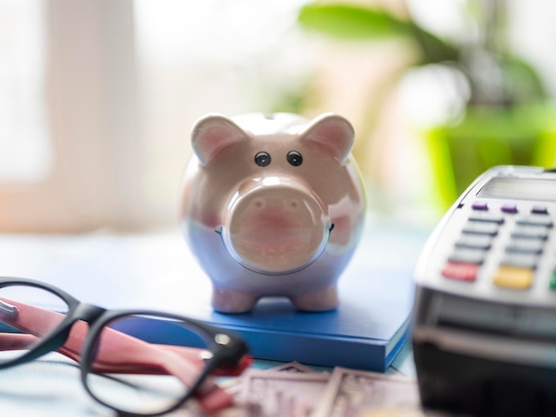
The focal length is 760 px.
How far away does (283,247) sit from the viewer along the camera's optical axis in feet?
1.57

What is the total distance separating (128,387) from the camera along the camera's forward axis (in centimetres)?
46

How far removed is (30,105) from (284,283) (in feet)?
1.78

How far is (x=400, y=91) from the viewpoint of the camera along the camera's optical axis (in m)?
1.02

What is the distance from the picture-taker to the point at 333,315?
21.1 inches

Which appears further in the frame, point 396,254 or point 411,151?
point 411,151

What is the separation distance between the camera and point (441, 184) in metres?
0.88

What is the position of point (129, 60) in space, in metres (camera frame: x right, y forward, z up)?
(-0.18, 0.93, 0.18)

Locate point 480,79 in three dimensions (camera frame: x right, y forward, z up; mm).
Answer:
(253, 940, 161)

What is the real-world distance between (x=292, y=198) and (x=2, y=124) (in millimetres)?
592

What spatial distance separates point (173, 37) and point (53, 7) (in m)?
0.16

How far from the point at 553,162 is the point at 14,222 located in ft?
2.14

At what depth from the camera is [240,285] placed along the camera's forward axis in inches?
20.6

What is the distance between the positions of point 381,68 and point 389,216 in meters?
0.20

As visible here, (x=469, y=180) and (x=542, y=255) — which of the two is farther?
(x=469, y=180)

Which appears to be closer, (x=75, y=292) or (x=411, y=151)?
(x=75, y=292)

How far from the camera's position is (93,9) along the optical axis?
896mm

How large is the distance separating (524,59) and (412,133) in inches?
6.7

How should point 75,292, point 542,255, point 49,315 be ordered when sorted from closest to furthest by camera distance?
point 542,255 < point 49,315 < point 75,292

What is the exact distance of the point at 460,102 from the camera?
0.97 m

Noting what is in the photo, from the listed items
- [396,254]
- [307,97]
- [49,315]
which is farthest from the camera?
[307,97]

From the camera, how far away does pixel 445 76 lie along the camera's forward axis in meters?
1.00

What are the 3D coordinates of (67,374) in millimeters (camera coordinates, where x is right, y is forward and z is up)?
(-135, 485, -106)
